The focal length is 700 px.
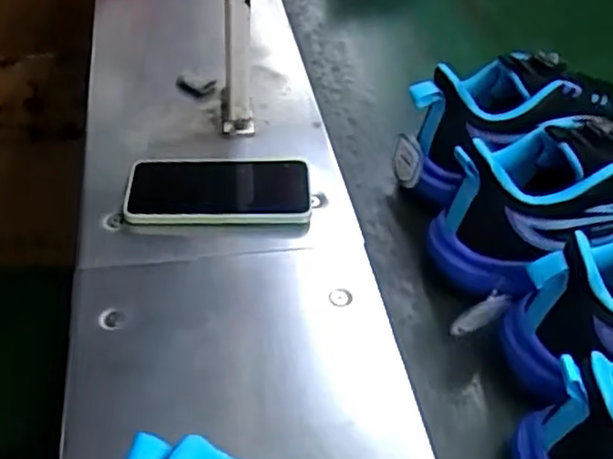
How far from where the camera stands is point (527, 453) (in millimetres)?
450

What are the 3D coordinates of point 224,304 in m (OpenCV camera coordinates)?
(-0.064, 0.057, 0.529)

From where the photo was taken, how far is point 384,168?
0.69 meters

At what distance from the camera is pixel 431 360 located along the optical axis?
53.9cm

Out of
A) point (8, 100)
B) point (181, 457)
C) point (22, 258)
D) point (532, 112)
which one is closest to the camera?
point (181, 457)

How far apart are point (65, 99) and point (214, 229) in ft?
2.25

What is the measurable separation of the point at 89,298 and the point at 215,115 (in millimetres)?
251

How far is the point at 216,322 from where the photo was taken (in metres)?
0.52

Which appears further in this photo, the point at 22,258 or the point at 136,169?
the point at 22,258

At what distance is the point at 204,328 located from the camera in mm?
511

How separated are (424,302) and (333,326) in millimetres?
86

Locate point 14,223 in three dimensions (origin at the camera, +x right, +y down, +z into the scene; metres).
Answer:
(-0.588, -0.011, 1.339)

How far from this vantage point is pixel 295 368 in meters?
0.50

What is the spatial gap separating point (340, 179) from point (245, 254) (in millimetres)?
129

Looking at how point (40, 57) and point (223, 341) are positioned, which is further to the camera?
point (40, 57)

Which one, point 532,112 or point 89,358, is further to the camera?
point 532,112

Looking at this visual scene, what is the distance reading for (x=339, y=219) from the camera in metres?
0.62

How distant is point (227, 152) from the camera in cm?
64.1

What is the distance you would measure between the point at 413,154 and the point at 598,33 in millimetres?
826

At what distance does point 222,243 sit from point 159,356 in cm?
12.8

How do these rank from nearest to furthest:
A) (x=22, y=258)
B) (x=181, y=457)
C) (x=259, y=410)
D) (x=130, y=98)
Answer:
(x=181, y=457) < (x=259, y=410) < (x=130, y=98) < (x=22, y=258)

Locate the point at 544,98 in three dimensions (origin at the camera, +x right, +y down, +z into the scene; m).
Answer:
(0.191, -0.108, 0.595)

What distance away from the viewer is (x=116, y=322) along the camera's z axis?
1.684 ft
